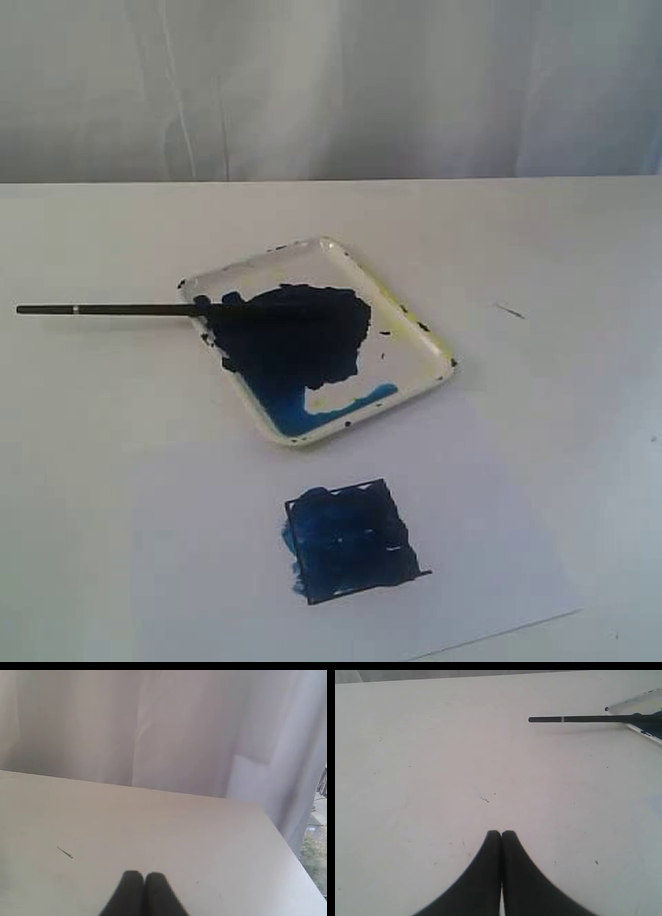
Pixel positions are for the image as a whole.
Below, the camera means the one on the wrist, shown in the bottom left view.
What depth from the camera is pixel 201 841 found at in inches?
22.96

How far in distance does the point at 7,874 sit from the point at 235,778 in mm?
544

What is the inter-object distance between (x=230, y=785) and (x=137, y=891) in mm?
768

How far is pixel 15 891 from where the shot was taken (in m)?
0.416

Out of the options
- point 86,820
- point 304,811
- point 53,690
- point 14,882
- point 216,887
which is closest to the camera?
point 14,882

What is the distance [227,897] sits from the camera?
466 mm

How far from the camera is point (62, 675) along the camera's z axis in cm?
71.8

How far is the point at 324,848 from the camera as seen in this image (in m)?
2.179

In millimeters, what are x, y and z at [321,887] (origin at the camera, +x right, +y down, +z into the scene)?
(756, 453, 1820)

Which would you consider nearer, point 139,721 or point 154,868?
point 154,868

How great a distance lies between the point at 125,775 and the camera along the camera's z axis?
0.799 m

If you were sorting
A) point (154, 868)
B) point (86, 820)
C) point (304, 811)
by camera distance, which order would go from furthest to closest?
1. point (304, 811)
2. point (86, 820)
3. point (154, 868)

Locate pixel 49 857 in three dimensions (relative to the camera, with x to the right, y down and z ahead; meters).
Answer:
(-0.152, 0.087, 0.483)

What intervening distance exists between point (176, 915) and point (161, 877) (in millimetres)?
16

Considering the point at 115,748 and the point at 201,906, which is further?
the point at 115,748

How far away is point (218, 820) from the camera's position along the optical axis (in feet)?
2.178

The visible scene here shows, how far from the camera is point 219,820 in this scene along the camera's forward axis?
0.664 meters

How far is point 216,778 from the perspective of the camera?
82.2 cm

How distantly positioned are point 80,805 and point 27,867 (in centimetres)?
19.3

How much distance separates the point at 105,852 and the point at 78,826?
8.2 cm

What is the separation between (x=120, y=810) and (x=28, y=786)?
18.6 centimetres

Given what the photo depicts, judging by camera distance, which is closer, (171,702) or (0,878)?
(0,878)

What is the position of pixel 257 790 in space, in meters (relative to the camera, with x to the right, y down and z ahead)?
(0.213, -0.005, 0.848)
